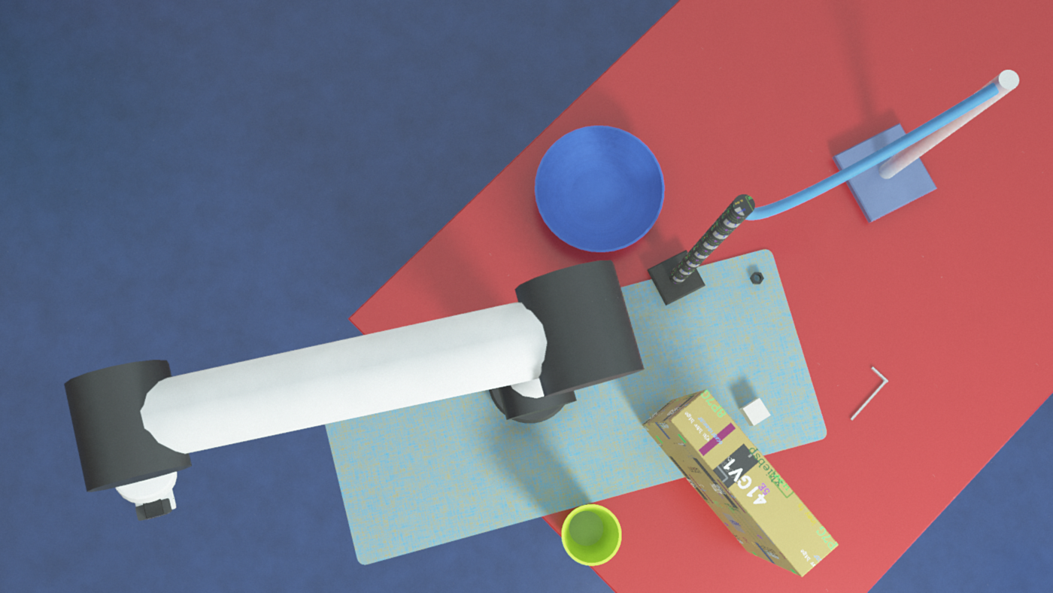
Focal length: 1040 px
Q: what depth is point (426, 4) at
(Unit: cm) Round it. Write numbers in words.
A: Two hundred thirty-seven centimetres
Q: The hex key near (872, 394) and the box near (738, 482): which one is nearer to the camera?
A: The box
Q: Tell which is farther away: point (322, 357) or point (445, 432).
A: Point (445, 432)
Q: What's the depth to the cup near (591, 534), in cm? Round it. Write numbers in words.
A: One hundred forty centimetres
Q: How far is the bowl near (599, 189) away from point (746, 533), in cm? Round it. Write numbers in words.
A: Fifty-one centimetres
Q: point (746, 533) vs point (272, 320), which is further away
A: Point (272, 320)
Q: Okay, point (250, 352) versus point (611, 159): which one's closer to the camera?
A: Point (611, 159)
Q: How far away from the viewer does the bowl near (599, 189) sit, in cm? Round it. Write numbers in words.
A: One hundred forty-seven centimetres
